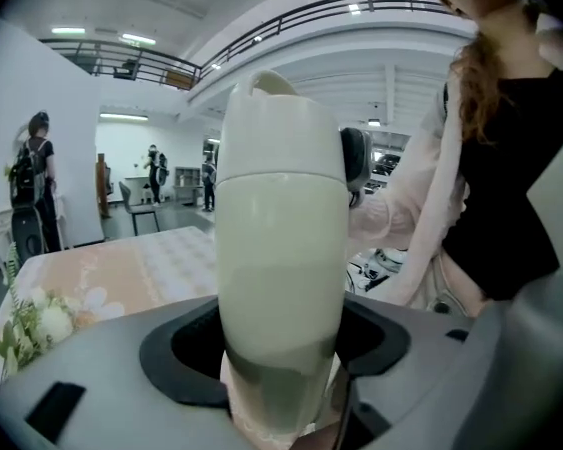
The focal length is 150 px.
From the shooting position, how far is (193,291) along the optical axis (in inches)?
11.51

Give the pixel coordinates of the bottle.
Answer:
(282, 245)

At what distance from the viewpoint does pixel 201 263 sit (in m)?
0.40

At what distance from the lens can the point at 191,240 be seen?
51.3 cm

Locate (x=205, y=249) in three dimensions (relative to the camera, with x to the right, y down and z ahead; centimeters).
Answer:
(-25.6, 8.4, 47.4)

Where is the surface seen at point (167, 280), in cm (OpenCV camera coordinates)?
(-27.4, 13.7, 30.1)

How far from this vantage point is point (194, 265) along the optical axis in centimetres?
38.1

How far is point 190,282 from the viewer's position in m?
0.32

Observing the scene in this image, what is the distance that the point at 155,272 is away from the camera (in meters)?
0.31

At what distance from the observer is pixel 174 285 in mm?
294

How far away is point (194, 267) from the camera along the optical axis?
37.4cm
